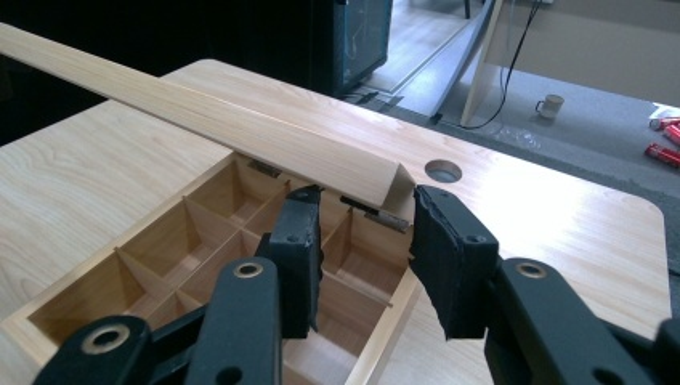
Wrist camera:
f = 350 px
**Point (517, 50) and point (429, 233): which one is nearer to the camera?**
Point (429, 233)

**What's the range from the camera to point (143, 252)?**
About 30.0cm

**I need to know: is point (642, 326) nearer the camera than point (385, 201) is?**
No

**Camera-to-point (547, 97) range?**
About 179.9cm

